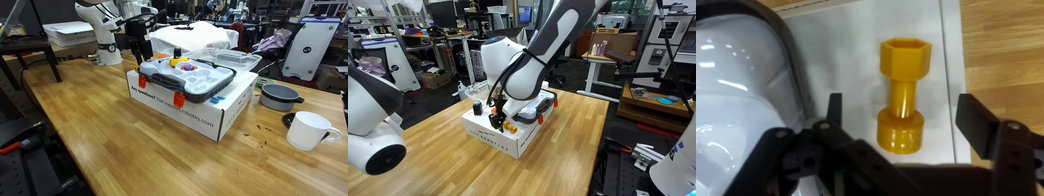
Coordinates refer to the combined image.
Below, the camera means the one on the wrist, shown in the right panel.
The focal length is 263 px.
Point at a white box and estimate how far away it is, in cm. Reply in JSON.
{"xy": [853, 30], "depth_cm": 16.5}
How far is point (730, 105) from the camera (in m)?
0.18
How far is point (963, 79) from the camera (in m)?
0.17
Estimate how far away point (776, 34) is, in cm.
13.3
